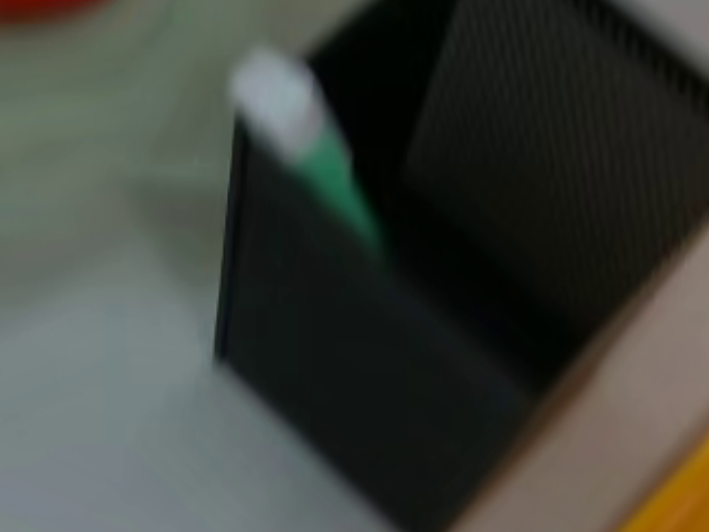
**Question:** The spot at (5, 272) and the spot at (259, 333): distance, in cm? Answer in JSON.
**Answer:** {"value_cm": 8.0}

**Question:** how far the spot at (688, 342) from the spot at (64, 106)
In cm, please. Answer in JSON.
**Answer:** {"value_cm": 17.6}

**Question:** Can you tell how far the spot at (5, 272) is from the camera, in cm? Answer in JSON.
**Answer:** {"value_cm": 33.4}

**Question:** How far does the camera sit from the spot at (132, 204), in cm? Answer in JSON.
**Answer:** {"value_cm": 34.7}

